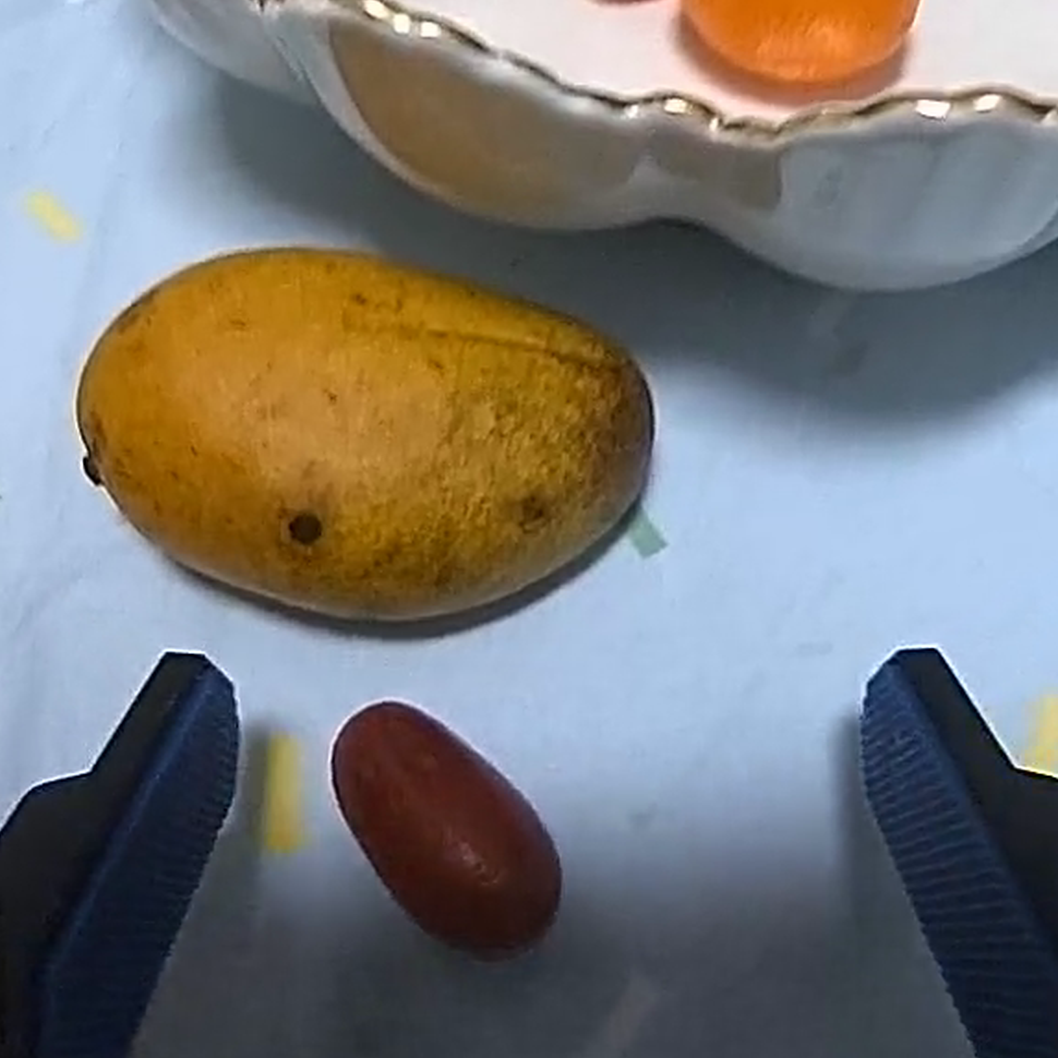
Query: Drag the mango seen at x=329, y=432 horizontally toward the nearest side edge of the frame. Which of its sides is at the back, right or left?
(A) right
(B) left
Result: A
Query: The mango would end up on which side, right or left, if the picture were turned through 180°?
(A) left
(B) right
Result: B
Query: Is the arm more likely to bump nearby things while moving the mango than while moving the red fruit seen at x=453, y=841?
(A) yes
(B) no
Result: A
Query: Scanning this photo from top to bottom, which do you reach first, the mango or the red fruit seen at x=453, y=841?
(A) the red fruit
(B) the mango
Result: B
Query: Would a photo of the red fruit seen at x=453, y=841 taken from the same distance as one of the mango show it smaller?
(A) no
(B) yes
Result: B
